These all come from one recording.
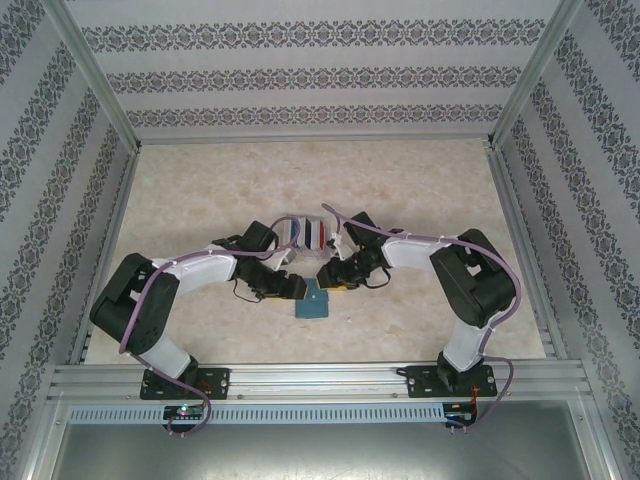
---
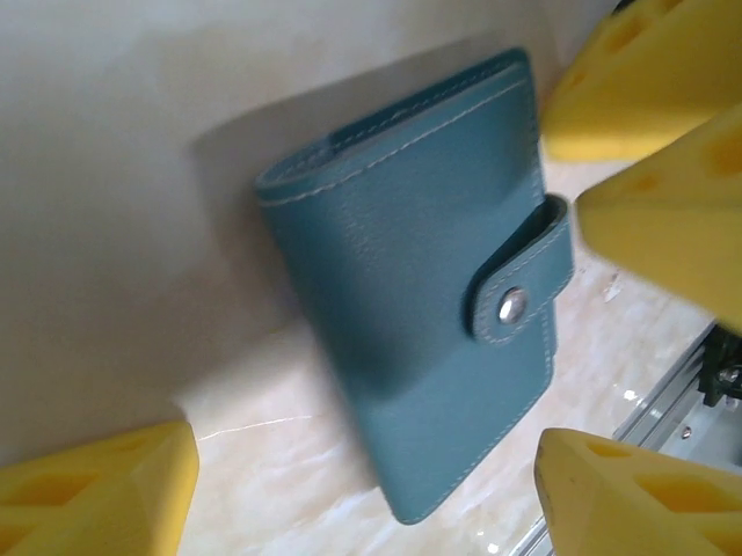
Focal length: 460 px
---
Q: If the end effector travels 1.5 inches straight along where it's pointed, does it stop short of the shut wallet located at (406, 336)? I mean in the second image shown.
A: No.
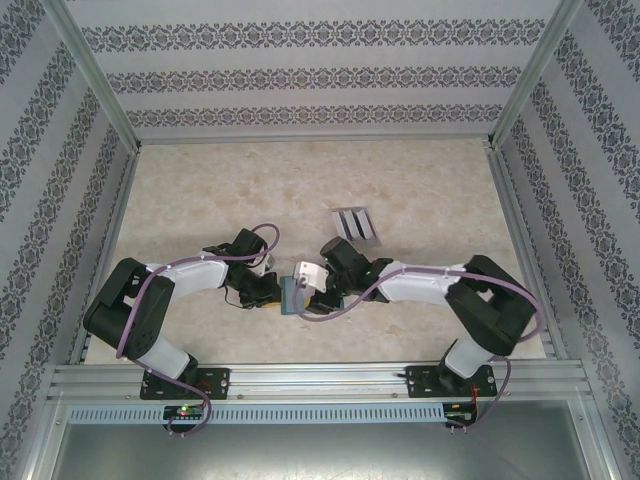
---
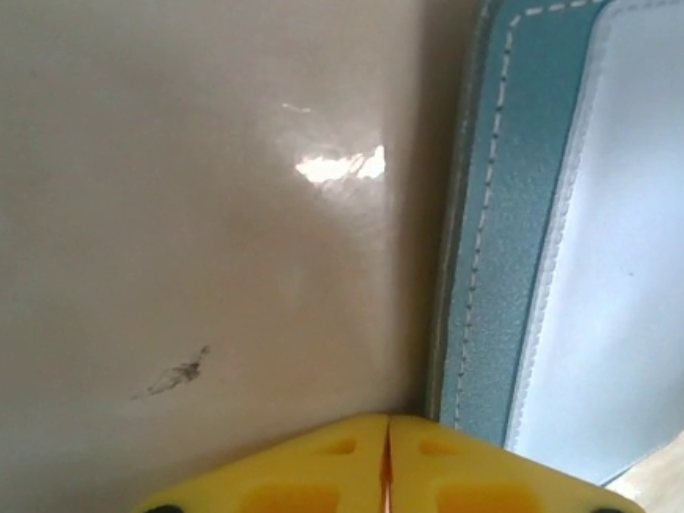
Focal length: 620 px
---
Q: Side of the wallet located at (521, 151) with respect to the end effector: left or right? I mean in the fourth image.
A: Right.
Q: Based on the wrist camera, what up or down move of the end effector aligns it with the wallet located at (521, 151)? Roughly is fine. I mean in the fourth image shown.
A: 2 inches up.
